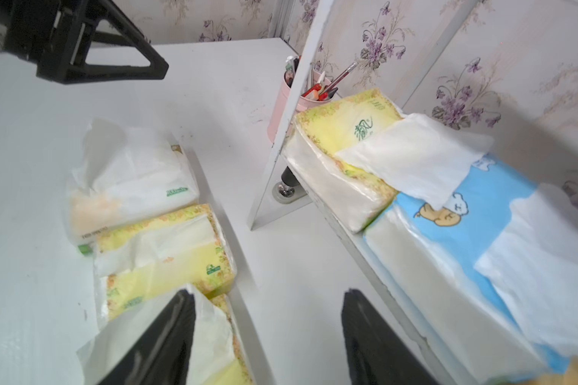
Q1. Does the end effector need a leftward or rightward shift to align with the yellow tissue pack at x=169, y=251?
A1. left

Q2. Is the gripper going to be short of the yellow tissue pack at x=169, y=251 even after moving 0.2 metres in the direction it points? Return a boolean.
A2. false

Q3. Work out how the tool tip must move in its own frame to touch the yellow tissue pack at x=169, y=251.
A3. left: 0.103 metres, then down: 0.117 metres, then forward: 0.138 metres

